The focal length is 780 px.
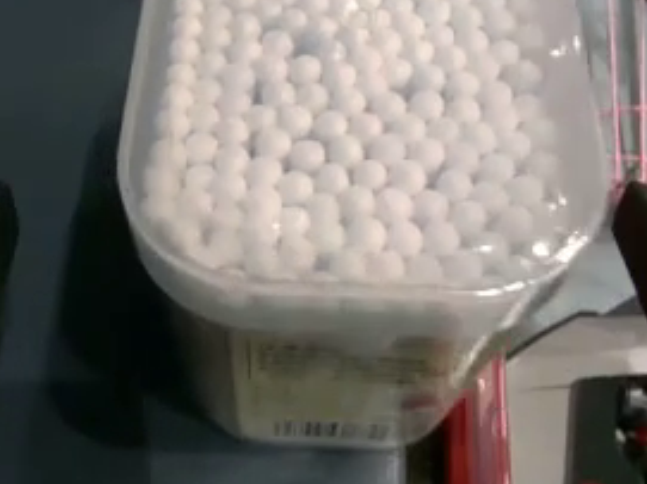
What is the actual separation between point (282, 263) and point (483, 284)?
0.081 feet

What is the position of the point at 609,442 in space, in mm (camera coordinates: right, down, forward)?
(326, 230, 927)

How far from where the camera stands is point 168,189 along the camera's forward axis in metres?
0.099

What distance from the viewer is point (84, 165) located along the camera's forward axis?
20.2 cm

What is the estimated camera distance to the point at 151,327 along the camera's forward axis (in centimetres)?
18.1

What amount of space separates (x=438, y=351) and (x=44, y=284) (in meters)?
0.111

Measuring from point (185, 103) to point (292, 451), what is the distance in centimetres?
8.9

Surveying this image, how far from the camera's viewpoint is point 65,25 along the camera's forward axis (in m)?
0.227

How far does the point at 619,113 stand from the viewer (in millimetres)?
1350

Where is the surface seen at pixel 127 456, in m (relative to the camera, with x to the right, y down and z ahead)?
(-0.042, 0.046, 0.166)

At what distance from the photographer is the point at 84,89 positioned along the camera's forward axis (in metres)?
0.215

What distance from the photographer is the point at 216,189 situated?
0.100 metres

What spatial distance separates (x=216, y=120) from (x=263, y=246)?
0.065 feet

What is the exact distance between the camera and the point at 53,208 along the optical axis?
0.195 meters

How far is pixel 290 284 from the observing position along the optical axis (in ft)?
0.314

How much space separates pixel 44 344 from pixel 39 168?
5.0 centimetres

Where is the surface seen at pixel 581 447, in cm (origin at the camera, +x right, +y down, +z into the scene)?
(28.8, 23.1, 90.8)
